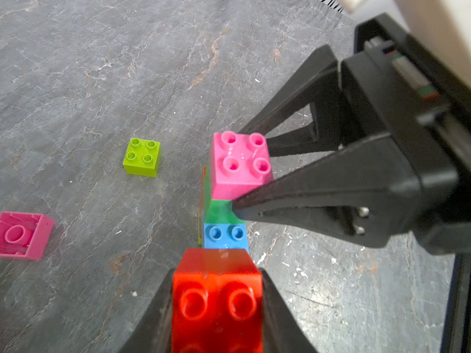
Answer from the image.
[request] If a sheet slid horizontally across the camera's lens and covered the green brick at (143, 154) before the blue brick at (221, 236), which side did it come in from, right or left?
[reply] Left
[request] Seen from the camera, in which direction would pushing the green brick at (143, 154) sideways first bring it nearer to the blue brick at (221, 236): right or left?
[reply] Right
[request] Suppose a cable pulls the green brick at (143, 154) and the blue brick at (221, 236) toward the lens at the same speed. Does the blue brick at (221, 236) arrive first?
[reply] Yes
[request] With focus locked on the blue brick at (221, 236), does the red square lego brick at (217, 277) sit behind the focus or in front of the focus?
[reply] In front of the focus
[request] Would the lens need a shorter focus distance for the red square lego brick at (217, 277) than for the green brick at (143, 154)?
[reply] Yes
